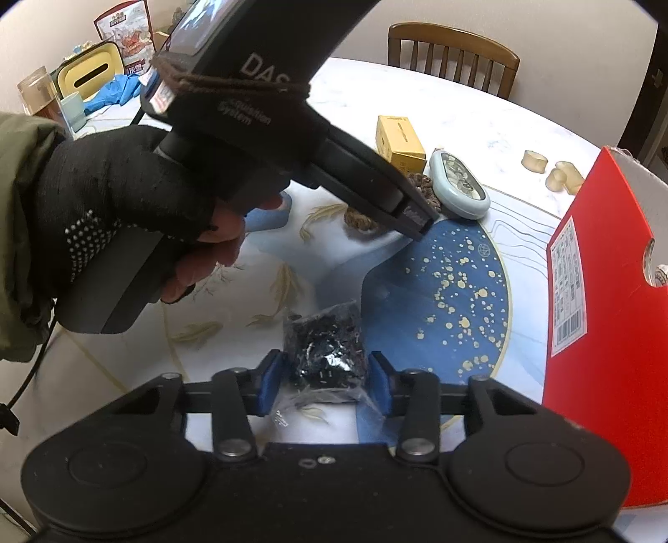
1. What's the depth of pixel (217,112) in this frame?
7.8 cm
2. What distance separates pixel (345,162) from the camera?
10.0 cm
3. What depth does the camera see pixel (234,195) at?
11.2 cm
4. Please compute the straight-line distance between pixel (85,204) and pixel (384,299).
17.1 cm
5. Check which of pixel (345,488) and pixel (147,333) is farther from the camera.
pixel (147,333)
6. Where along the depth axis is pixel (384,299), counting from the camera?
19.8 cm
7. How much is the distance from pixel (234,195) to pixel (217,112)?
3.8 cm
